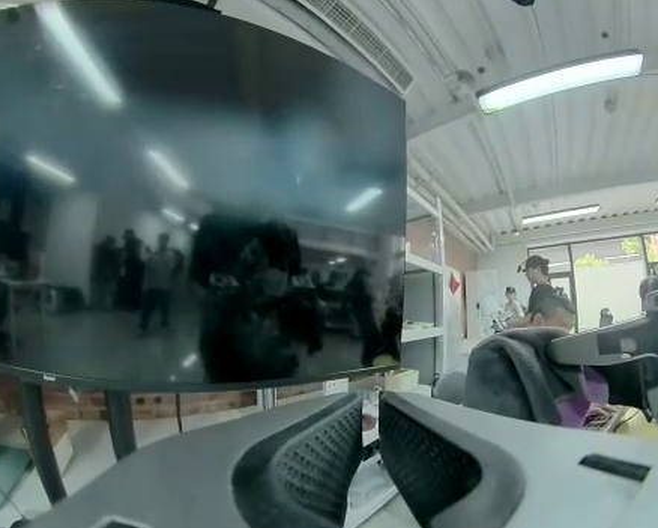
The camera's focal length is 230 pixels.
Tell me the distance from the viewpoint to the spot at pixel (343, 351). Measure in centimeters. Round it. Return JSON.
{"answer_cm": 42}
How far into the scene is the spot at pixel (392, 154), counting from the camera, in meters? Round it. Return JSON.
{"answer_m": 0.52}
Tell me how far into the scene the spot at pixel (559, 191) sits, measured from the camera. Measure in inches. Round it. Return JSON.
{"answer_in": 81}
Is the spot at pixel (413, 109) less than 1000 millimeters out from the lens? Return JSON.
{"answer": false}
